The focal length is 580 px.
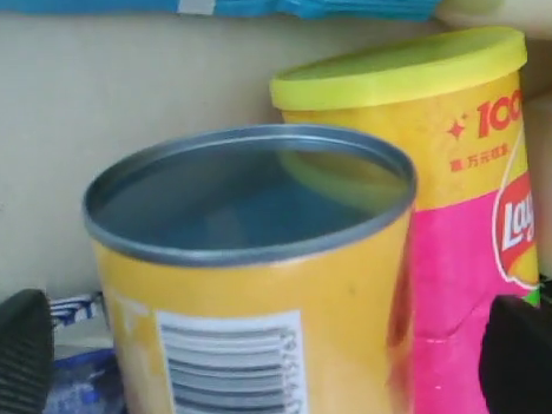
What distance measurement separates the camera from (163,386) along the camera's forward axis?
0.11 m

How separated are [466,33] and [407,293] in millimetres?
91

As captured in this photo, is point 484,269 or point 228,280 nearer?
point 228,280

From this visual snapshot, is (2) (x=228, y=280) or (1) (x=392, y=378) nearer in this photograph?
(2) (x=228, y=280)

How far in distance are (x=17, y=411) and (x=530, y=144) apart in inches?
6.74

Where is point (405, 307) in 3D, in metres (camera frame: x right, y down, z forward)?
(0.025, 0.019, 0.114)

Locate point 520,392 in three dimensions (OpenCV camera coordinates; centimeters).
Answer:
(4.4, 3.3, 10.7)

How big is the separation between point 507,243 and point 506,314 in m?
0.05

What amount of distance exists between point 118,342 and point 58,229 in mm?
68

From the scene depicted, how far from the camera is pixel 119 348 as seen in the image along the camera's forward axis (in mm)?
117

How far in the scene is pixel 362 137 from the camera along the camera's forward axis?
0.14 m

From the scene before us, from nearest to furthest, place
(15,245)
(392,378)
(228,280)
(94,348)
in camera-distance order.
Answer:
(228,280), (392,378), (94,348), (15,245)

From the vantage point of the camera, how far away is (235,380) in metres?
0.10

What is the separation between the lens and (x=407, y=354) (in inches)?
4.70

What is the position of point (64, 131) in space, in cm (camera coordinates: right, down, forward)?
(-6.1, -2.2, 16.8)

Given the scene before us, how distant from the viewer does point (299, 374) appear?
10.2 cm

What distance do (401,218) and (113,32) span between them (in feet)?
0.36

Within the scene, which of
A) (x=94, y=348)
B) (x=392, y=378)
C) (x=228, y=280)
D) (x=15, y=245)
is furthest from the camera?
(x=15, y=245)

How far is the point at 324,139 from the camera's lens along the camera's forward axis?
14.3 centimetres

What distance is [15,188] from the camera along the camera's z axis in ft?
0.54

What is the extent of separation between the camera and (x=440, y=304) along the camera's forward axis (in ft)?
0.51

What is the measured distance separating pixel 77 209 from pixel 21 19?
5.5cm

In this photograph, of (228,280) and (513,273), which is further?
(513,273)
